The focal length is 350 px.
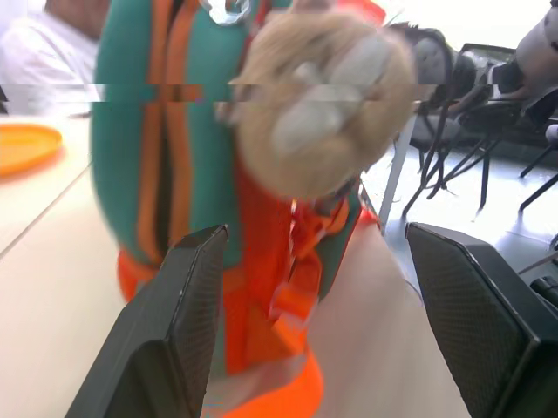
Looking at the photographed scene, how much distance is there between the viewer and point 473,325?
6.8cm

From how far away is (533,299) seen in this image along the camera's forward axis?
0.062 m

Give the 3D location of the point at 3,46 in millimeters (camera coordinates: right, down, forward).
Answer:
(-688, -412, 849)

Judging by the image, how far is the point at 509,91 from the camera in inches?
13.70

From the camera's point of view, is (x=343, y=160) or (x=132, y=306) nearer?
(x=132, y=306)

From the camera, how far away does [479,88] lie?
0.352m

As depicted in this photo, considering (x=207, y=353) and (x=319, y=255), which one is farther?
(x=319, y=255)

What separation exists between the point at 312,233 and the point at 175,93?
4.20 inches

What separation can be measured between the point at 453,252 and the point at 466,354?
2.2cm

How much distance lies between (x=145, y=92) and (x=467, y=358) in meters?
0.136

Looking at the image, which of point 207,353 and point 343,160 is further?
point 343,160

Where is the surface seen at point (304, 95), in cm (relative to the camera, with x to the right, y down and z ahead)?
(0.8, -3.7, 11.1)

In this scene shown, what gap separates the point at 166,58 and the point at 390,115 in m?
0.086

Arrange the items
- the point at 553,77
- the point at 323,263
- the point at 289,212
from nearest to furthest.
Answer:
the point at 289,212 → the point at 323,263 → the point at 553,77

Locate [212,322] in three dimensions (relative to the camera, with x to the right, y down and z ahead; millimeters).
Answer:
(-16, 26, 80)

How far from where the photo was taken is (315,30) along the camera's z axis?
0.113m

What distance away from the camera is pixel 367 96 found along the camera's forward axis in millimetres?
111

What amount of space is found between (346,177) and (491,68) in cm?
33.3

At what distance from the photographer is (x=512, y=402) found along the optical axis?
61 millimetres

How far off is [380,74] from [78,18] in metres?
1.055

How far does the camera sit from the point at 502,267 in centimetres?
6.9

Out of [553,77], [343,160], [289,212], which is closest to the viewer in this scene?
[343,160]

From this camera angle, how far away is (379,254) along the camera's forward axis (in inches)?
14.36
